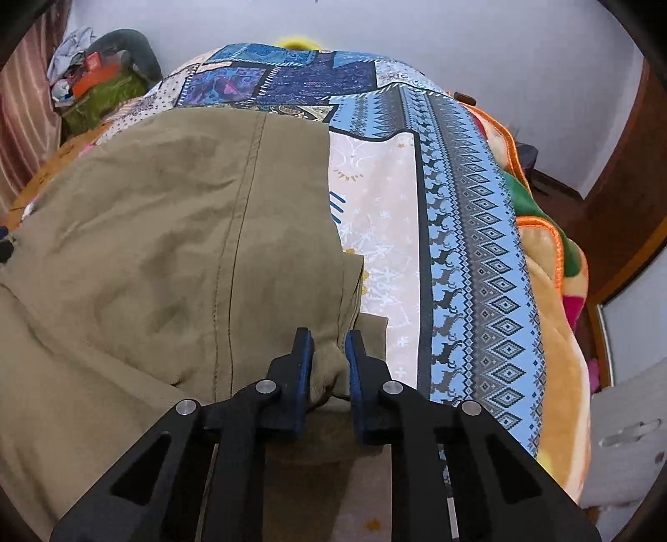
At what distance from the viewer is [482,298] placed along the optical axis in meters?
0.140

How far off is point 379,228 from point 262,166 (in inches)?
3.75

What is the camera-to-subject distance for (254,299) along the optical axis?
12.0 centimetres

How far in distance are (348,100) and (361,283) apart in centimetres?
28.0

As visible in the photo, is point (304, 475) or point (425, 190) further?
point (425, 190)

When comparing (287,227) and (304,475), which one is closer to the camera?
(304,475)

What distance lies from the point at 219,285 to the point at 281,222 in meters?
0.050

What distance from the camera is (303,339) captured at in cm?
10.5

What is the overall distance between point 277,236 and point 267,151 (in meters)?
0.089

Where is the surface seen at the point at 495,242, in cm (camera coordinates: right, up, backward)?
(12.4, 2.6, -15.8)

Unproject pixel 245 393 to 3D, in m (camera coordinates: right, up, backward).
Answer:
(-0.025, -0.037, -0.072)

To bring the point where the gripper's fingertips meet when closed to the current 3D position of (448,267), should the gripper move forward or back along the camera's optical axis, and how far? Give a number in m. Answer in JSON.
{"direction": "forward", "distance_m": 0.024}

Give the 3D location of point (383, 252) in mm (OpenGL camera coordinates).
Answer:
(37, 15, -163)

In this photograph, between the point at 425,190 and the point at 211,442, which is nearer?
the point at 211,442

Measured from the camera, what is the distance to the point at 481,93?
3.068ft

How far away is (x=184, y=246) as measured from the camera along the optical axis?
0.419 ft

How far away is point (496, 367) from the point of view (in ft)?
0.383

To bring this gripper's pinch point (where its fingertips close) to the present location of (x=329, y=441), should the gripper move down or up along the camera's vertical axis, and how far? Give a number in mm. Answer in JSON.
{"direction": "down", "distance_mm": 35}

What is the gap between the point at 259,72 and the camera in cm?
38.8

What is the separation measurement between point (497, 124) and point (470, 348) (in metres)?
0.281

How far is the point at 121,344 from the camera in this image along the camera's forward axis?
0.101m

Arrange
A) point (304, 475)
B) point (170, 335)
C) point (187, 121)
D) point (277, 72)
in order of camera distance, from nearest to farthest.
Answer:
point (304, 475)
point (170, 335)
point (187, 121)
point (277, 72)

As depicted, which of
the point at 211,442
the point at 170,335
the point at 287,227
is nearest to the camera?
the point at 211,442

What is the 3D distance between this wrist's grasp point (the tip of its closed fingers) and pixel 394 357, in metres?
0.035

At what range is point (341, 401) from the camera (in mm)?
105

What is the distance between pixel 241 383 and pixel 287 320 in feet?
0.122

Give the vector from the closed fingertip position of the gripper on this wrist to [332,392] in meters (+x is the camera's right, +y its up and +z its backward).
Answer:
(0.002, -0.014, 0.025)
